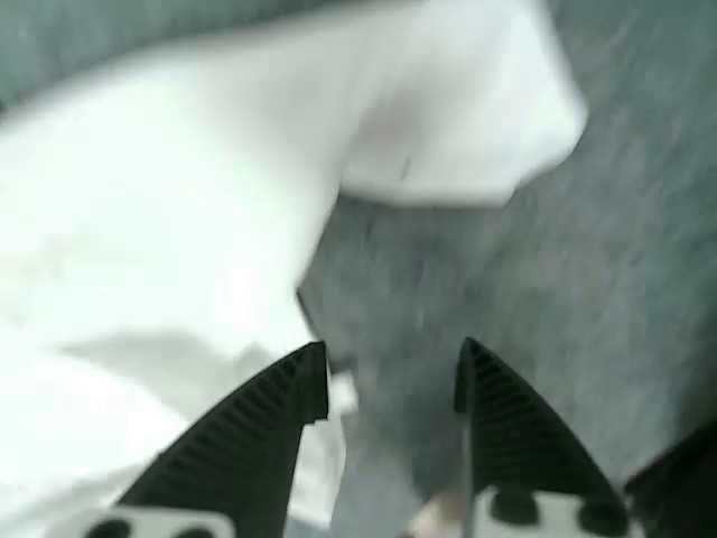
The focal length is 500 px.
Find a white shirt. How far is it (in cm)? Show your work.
Position in the image: (168, 224)
Edges: (114, 63), (296, 303)
Apparent span = √((296 - 114)² + (303 - 63)²) = 301 px
Actual span ≈ 13.3 cm
Distance from the camera = focal length · actual span / apparent span = 500 · 13.3 / 301 = 22.1 cm
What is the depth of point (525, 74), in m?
0.214
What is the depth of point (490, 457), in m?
0.087
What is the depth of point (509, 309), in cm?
23.4
